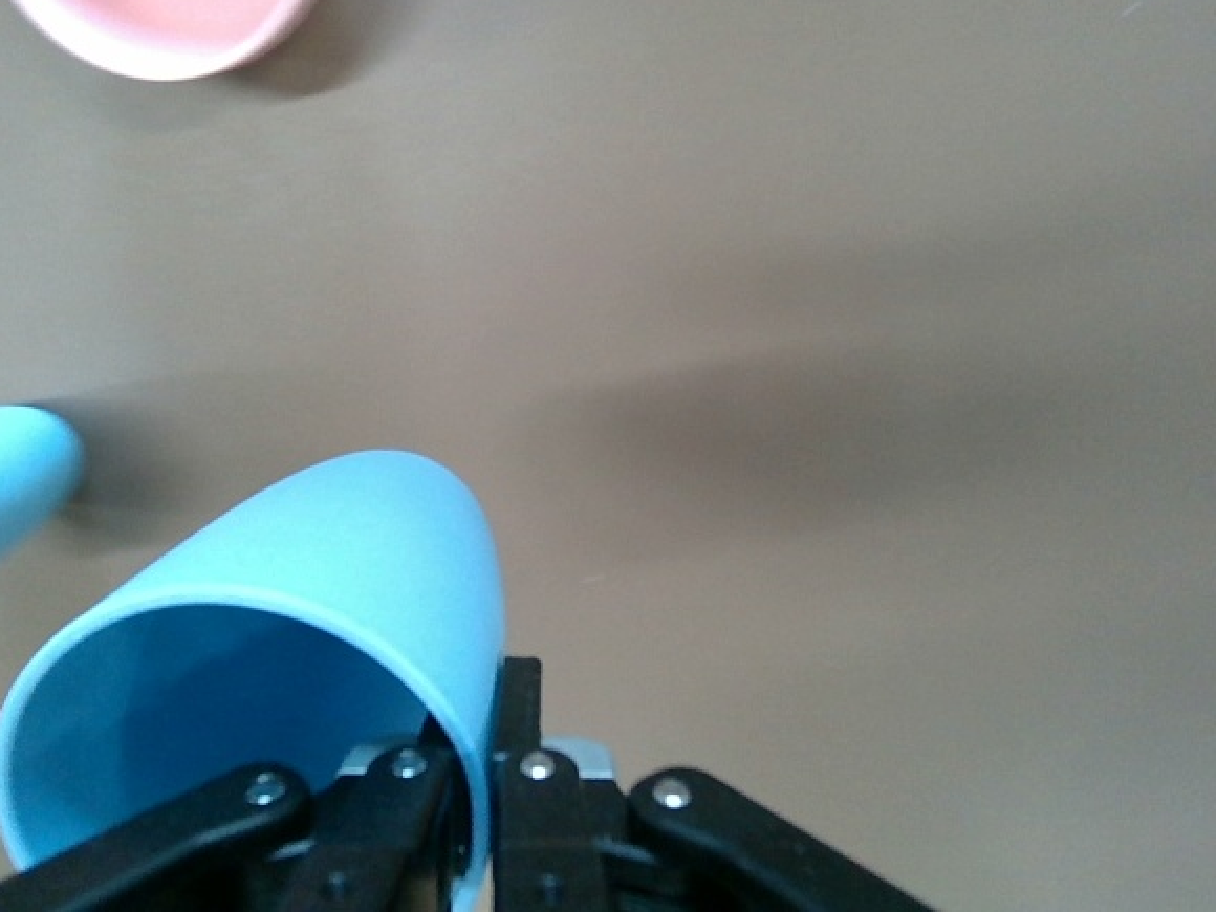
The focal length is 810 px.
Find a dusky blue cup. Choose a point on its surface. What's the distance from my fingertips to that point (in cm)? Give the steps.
Where the fingertips would meet: pixel (497, 707), depth ≈ 16.4 cm
Dusky blue cup: pixel (323, 619), depth ≈ 11.2 cm
Forward = object depth − fingertip depth = 11.2 − 16.4 = -5.2 cm
Right of the fingertips ≈ -2.1 cm
Down from the fingertips ≈ -3.1 cm
Total distance = √(forward² + right² + down²) = √((-5.2)² + (-2.1)² + (-3.1)²) = 6.4 cm
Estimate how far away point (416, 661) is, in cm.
11.5
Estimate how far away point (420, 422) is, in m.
0.400
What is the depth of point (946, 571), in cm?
39.5
